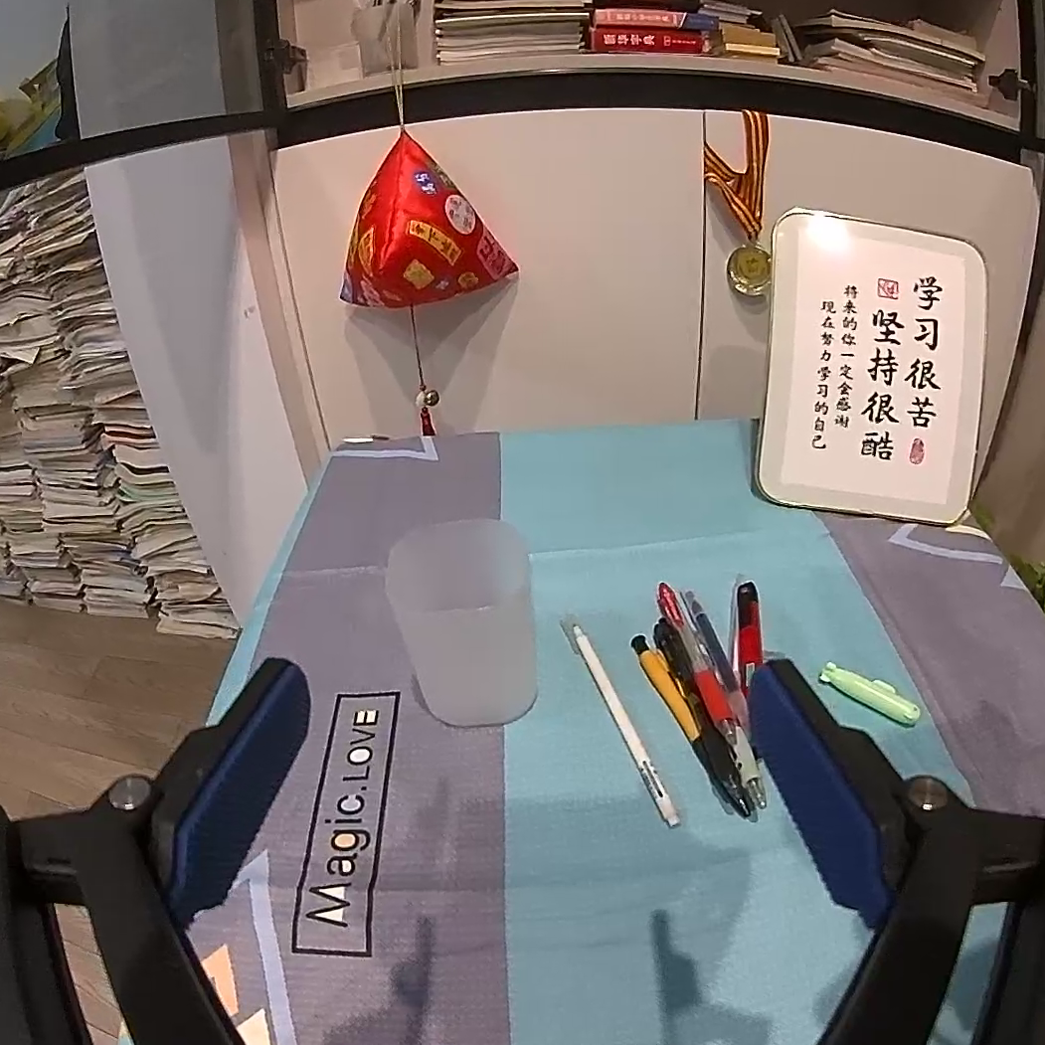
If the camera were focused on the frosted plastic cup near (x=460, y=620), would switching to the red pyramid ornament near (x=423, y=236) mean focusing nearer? no
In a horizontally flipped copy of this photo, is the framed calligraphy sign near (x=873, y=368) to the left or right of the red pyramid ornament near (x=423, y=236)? left
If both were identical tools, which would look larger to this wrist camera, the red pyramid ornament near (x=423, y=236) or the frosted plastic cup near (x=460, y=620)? the frosted plastic cup
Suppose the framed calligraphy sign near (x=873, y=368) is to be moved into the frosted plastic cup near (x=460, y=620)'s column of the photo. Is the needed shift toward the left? yes
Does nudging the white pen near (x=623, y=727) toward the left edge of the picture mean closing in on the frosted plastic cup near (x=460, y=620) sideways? yes
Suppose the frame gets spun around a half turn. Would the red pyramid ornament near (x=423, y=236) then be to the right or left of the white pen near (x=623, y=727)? right
